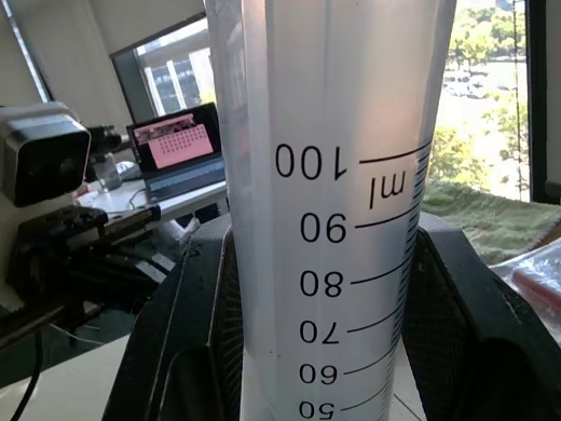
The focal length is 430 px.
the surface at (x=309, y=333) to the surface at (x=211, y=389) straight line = 2.1 cm
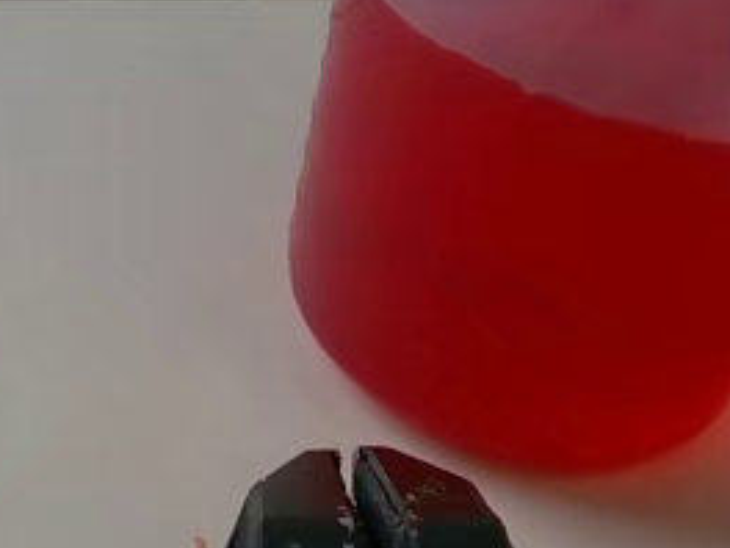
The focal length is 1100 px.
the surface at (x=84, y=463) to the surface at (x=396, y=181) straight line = 6.2 cm
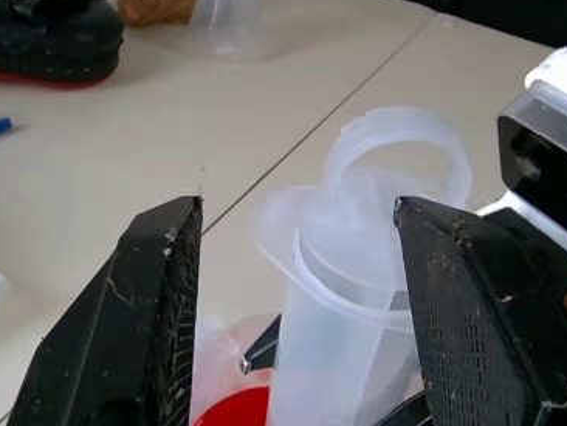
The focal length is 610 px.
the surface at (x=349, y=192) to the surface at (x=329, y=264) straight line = 1.7 cm
